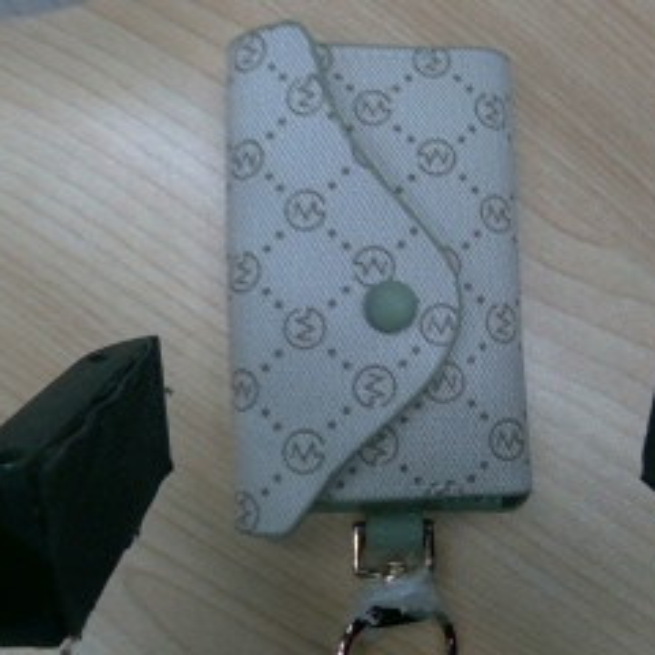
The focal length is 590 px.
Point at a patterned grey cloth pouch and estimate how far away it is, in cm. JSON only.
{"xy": [377, 356], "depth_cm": 11.3}
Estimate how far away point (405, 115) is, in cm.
12.8
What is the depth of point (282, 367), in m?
0.117
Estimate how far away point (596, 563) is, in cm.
14.1
